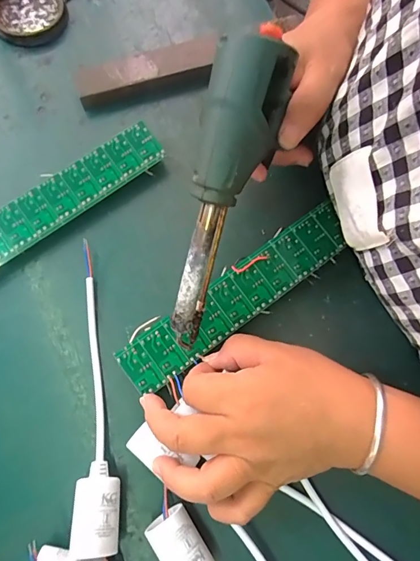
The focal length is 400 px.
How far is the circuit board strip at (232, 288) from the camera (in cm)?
29.8
